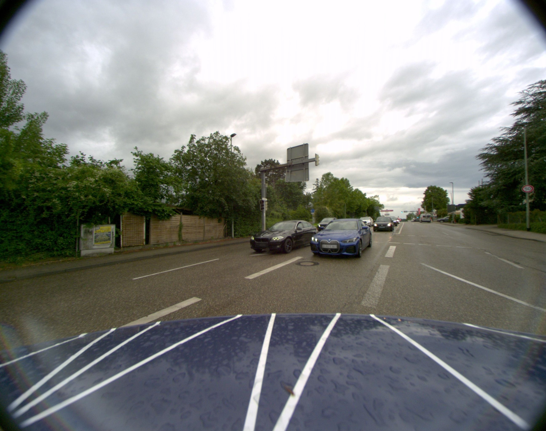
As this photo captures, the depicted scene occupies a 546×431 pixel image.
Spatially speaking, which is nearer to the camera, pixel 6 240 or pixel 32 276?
pixel 32 276

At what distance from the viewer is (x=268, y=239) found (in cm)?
877

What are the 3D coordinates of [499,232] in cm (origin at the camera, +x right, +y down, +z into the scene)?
(1855, 119, 1574)

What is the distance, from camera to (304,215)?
164ft

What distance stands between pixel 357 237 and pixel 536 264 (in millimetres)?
5542

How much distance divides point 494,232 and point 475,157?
11.1 m

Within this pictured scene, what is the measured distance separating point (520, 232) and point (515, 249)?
31.1ft

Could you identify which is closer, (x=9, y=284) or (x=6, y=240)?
(x=9, y=284)

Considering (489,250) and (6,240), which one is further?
(489,250)

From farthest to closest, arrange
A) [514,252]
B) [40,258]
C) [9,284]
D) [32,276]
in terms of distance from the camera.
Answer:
[514,252] → [40,258] → [32,276] → [9,284]

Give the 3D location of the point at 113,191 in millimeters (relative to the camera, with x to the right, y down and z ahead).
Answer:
(-7623, -1252, 9117)

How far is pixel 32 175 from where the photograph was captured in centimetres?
708

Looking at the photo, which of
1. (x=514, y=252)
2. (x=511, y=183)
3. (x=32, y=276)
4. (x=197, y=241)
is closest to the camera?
(x=32, y=276)

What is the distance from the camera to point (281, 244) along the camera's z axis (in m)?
9.11

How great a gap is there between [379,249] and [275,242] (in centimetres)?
497

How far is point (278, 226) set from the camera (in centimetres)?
1089

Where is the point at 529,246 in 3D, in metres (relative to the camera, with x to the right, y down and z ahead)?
(12.95, 1.46, 9.72)

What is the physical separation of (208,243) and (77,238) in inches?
276

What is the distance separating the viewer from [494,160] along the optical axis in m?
20.1

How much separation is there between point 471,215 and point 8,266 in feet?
151

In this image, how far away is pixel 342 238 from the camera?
7.22 m

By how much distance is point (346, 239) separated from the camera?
7.26 m

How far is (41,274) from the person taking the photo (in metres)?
6.51
